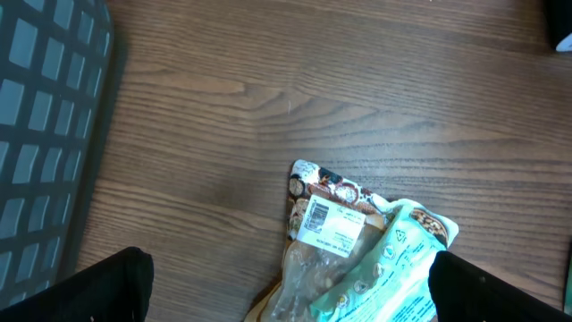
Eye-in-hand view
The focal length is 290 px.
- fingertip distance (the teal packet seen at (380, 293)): 16 cm.
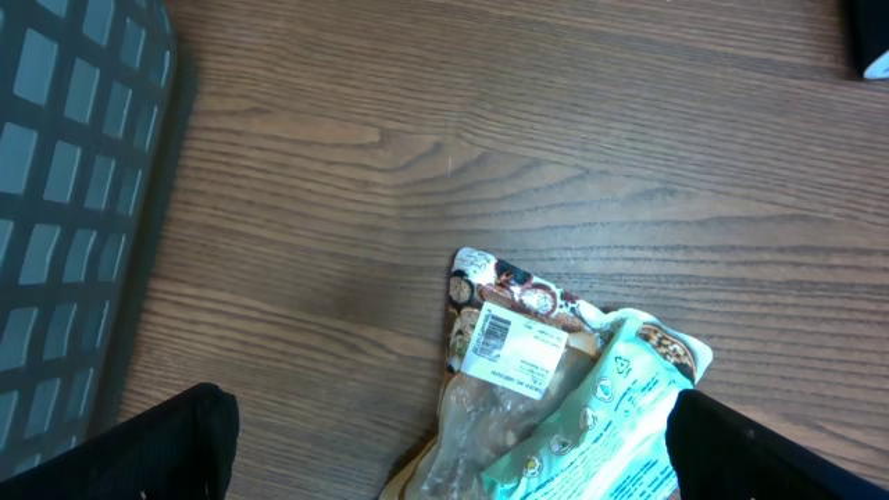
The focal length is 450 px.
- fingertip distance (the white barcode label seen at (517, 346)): 15 cm.
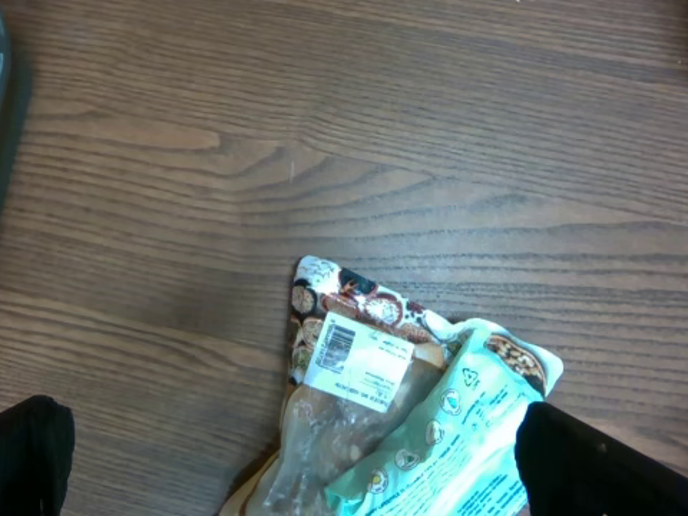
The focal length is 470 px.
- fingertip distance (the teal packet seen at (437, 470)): 16 cm.
